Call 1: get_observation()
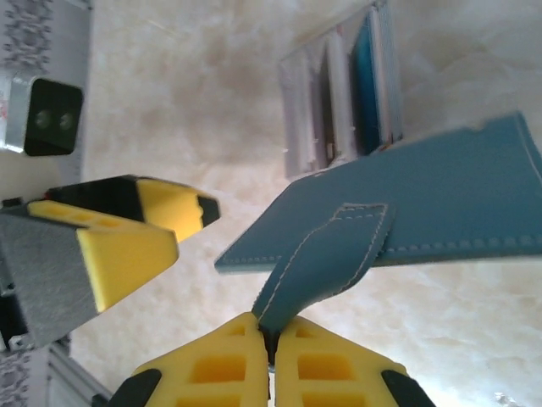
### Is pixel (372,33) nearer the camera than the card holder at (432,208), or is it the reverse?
card holder at (432,208)

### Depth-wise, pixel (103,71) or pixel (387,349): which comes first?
pixel (387,349)

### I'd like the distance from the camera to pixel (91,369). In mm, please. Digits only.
576

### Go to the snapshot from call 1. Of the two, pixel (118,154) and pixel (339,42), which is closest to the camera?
pixel (339,42)

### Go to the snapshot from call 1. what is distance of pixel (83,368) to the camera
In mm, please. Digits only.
597

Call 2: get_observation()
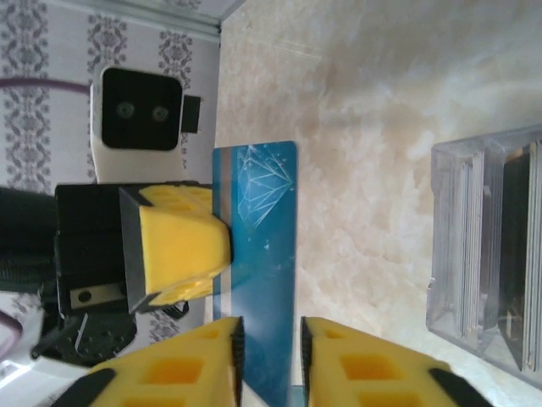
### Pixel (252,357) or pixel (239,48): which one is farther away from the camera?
pixel (239,48)

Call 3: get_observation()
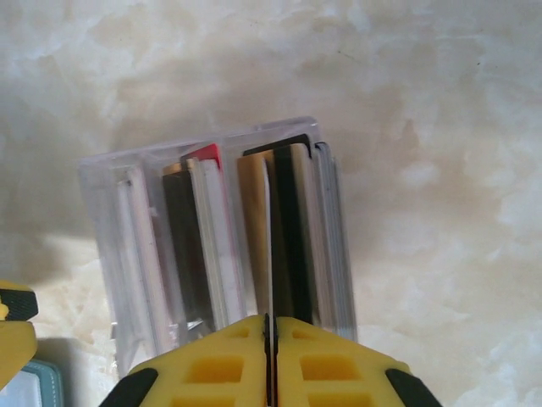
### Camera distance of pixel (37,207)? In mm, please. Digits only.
194

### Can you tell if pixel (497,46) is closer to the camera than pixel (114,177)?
Yes.

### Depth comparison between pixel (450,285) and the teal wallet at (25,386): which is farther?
teal wallet at (25,386)

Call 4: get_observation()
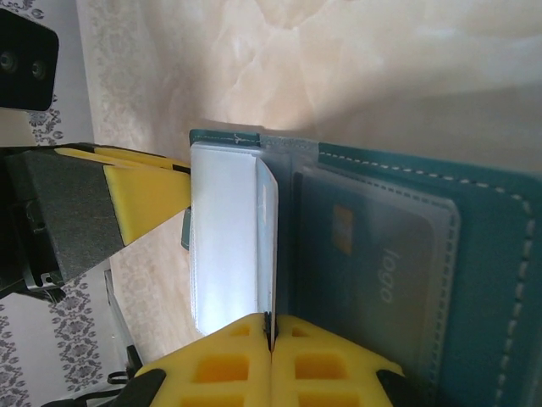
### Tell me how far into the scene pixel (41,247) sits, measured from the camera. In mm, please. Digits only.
151

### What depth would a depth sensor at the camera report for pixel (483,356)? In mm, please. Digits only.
60

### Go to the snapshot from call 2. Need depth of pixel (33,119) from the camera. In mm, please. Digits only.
627

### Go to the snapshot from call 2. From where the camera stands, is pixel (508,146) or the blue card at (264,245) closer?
blue card at (264,245)

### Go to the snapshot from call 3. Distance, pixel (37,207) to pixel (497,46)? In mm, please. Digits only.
255

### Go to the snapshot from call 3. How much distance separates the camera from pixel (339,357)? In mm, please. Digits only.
69

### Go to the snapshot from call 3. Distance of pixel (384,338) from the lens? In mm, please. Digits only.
175

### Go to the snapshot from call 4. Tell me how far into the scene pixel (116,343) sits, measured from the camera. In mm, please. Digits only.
684

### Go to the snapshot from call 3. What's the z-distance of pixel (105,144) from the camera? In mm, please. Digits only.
183

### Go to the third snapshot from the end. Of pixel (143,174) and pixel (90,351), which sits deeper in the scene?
pixel (90,351)

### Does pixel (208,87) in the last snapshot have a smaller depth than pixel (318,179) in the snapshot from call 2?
Yes.

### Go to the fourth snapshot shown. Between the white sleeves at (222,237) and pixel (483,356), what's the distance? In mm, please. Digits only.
102

